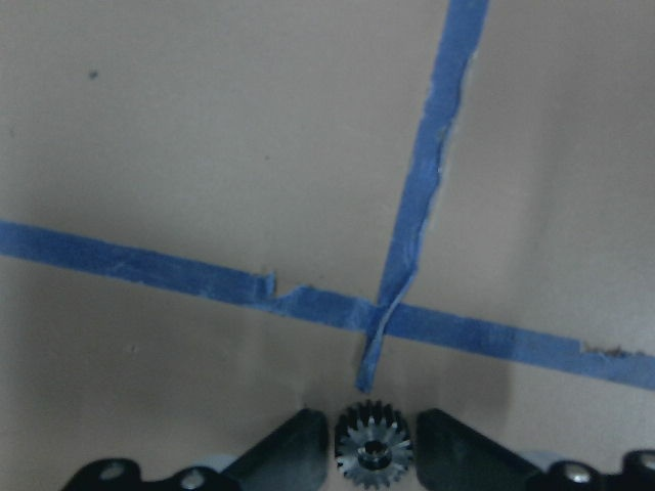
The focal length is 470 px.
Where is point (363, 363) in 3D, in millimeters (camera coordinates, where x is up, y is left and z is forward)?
(-34, -10, 138)

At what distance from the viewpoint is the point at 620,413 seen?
0.459 feet

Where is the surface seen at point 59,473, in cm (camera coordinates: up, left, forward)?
(-7.0, 8.4, 14.6)

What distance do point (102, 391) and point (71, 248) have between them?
0.143 feet

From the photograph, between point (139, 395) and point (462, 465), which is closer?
point (462, 465)

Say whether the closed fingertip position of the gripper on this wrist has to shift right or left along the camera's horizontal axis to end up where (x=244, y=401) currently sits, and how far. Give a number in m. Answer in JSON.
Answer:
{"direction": "left", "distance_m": 0.038}

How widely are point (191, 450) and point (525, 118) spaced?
136 mm

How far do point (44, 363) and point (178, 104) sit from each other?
0.086m

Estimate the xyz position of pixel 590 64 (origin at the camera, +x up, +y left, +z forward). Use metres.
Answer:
(0.048, -0.068, 0.125)

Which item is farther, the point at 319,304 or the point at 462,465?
the point at 319,304

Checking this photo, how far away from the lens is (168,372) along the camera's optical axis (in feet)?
0.460

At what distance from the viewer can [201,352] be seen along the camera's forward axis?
0.456 ft

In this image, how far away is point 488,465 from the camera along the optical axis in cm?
10.7

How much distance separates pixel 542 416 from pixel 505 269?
0.047 metres

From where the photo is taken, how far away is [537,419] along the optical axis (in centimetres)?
14.1

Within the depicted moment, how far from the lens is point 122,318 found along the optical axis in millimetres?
138

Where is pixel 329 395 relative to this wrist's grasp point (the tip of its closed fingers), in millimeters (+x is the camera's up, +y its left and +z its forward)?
(14, 13, -20)

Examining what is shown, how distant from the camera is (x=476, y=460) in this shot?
11.1 centimetres

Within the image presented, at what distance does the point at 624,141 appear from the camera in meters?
0.128

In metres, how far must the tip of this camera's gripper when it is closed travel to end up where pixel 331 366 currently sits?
0.033

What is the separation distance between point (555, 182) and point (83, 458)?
161 millimetres

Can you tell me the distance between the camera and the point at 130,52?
4.98 inches

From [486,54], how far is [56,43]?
11.4 centimetres
